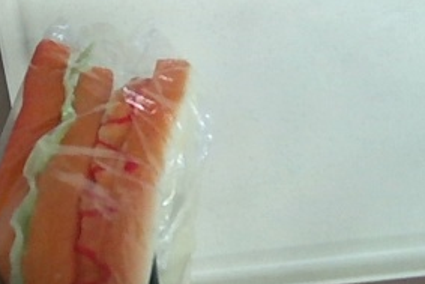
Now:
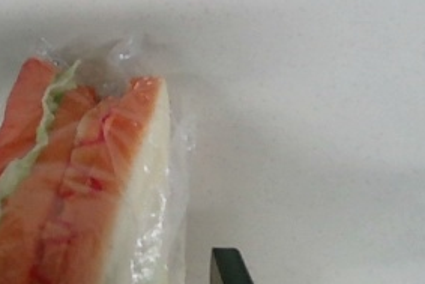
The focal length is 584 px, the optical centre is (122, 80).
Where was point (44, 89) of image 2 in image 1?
moved
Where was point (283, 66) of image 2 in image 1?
out of view
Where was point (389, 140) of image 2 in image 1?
[349, 16]
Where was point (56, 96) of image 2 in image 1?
moved
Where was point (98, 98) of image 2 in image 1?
moved
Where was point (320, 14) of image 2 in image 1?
out of view
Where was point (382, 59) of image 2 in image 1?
out of view
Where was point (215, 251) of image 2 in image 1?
on the gripper
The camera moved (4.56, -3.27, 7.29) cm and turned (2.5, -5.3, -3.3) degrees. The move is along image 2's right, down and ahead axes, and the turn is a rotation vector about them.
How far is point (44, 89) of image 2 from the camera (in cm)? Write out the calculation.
Same point in image 1: it moved, so can't triangulate
Depth ≈ 19.8 cm
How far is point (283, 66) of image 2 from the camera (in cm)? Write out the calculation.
Same point in image 1: out of view, so can't triangulate
Depth ≈ 20.0 cm
